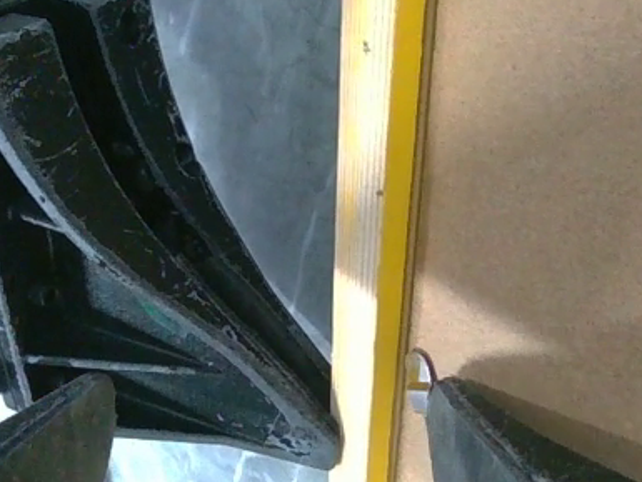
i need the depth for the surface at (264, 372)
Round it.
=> From where the picture was taken, the surface at (264, 372) is about 0.16 m away.
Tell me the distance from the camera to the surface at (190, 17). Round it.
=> The z-distance from the camera to the surface at (190, 17) is 0.22 m.
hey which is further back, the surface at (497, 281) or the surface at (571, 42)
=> For the surface at (497, 281) versus the surface at (571, 42), the deeper object is the surface at (497, 281).
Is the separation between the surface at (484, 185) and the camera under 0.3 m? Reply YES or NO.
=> YES.
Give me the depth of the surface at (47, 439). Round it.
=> The surface at (47, 439) is at a depth of 0.11 m.
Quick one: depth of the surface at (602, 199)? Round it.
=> The camera is separated from the surface at (602, 199) by 0.11 m.
